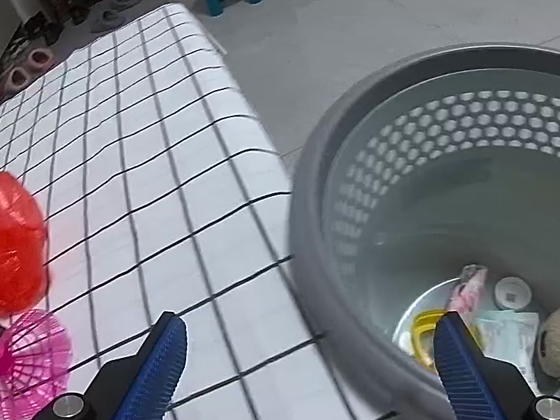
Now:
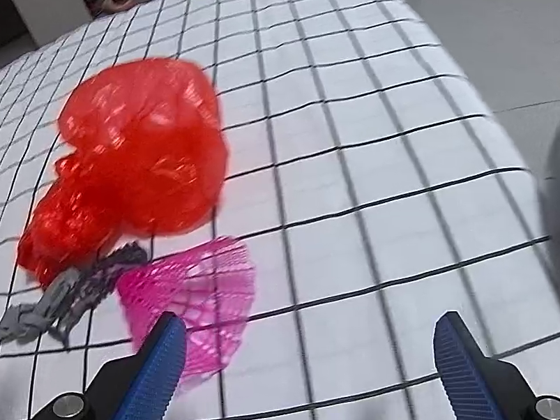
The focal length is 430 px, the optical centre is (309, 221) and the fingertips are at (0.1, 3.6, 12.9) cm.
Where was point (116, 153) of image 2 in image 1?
out of view
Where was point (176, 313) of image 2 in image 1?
[29, 373]
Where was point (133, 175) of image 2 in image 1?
out of view
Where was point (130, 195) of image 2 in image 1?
out of view
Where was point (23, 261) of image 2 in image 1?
out of view
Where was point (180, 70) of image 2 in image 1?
out of view
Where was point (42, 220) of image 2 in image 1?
out of view
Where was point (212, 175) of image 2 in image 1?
[30, 261]
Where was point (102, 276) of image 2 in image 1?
out of view
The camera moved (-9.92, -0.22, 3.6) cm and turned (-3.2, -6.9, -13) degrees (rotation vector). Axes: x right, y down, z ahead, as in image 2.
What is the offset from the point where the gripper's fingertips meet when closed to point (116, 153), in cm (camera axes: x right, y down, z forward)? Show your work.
Same point in image 1: out of view, so can't triangulate
Estimated depth ≈ 19.6 cm
Right of the camera ≈ -9.6 cm
Down from the camera ≈ -3.4 cm
From the fingertips = (right, down, depth) − fingertips = (-9.6, -3.4, 19.6) − (0.1, 3.6, 12.9) = (-9.7, -7.0, 6.7) cm
If I closed now, would that point be between the fingertips? no
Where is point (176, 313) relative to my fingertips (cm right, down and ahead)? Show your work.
Same point in image 1: (29, 373)
Lens distortion: too large to triangulate
Estimated depth ≈ 20.2 cm
Right of the camera ≈ -6.6 cm
Down from the camera ≈ 4.5 cm
From the fingertips = (right, down, depth) − fingertips = (-6.6, 4.5, 20.2) − (0.1, 3.6, 12.9) = (-6.7, 0.9, 7.3) cm
If I closed now, would that point be between the fingertips? no
